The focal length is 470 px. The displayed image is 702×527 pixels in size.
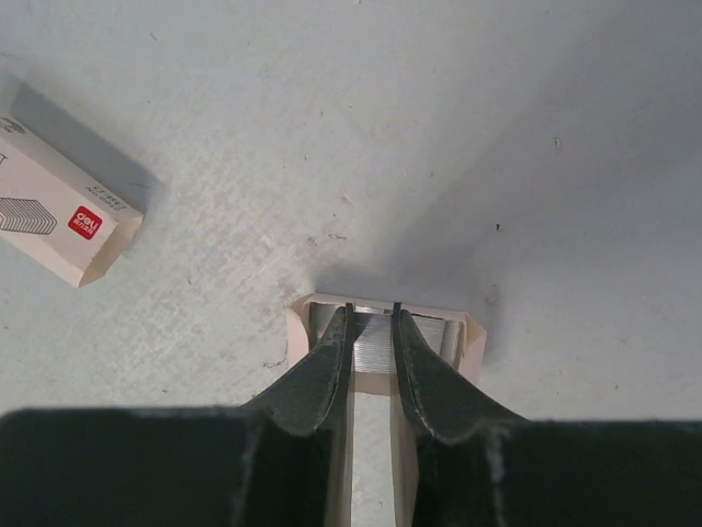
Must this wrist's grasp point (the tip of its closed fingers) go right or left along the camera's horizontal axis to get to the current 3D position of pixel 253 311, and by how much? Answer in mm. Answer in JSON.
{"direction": "left", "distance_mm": 43}

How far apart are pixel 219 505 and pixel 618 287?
0.149m

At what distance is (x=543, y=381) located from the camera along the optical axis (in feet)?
0.547

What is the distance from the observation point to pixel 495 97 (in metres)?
0.129

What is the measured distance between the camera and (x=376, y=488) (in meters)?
0.208

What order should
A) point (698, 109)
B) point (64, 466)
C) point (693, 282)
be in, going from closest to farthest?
1. point (64, 466)
2. point (698, 109)
3. point (693, 282)

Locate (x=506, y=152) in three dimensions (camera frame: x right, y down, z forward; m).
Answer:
(0.045, -0.032, 0.135)

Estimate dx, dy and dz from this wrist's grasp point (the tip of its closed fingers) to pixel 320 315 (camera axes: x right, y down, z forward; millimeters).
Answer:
(-18, 1, 16)

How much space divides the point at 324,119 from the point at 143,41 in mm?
58

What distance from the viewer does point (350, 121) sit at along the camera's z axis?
0.141m

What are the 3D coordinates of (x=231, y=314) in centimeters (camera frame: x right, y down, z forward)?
(-4.5, 1.9, 18.2)

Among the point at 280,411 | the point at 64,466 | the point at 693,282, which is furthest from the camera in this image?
the point at 693,282

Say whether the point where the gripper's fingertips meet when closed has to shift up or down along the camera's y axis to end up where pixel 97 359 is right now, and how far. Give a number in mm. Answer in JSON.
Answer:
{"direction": "down", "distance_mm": 24}

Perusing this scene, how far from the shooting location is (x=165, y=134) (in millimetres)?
155

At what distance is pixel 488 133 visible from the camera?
134 mm

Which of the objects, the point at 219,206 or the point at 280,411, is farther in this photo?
the point at 219,206

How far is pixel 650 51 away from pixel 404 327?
0.096 metres

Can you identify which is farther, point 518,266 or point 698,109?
point 518,266

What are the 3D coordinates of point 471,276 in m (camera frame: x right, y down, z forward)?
(0.040, 0.004, 0.155)

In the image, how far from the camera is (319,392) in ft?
0.271

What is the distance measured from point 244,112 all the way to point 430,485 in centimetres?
12.5

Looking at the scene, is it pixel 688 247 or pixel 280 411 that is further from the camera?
pixel 688 247

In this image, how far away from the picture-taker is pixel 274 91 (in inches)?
5.58

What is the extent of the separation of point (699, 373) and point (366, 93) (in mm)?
144

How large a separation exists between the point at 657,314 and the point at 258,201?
13.6cm

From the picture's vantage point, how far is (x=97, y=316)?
7.70 inches

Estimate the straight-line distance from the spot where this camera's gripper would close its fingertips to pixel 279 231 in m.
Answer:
0.044
